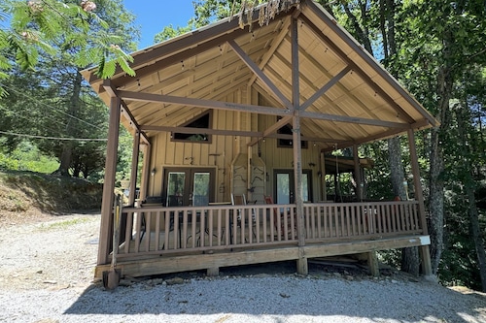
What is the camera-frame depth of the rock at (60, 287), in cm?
459.8
